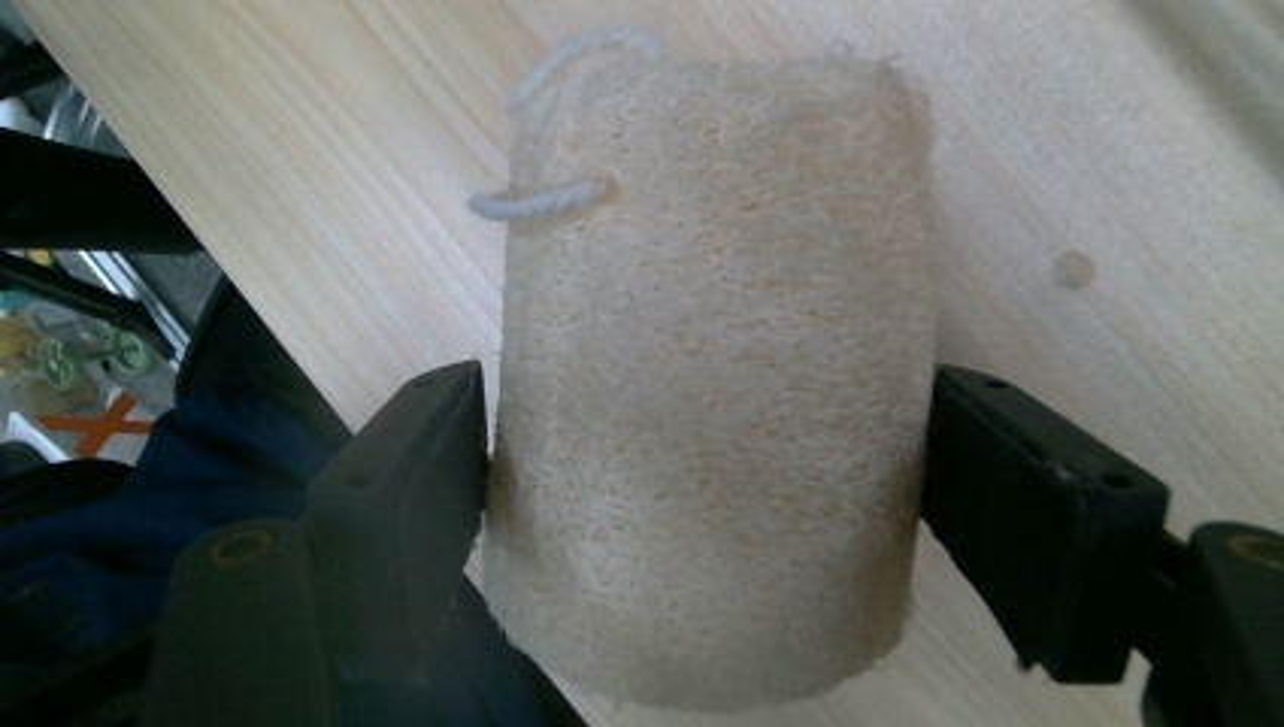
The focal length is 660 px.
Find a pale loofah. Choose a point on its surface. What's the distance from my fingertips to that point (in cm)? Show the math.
Where the fingertips would meet: pixel (693, 401), depth: about 11.2 cm
Pale loofah: pixel (716, 374), depth: about 7.1 cm
Ahead = object depth - fingertip depth = 7.1 - 11.2 = -4.1 cm
Right of the fingertips: about -0.1 cm
Down from the fingertips: about -0.5 cm
Total distance = sqrt(ahead^2 + right^2 + down^2) = sqrt((-4.1)^2 + (-0.1)^2 + (-0.5)^2) = 4.1 cm
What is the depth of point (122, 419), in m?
1.310
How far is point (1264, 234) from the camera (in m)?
0.101
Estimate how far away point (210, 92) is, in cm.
16.9
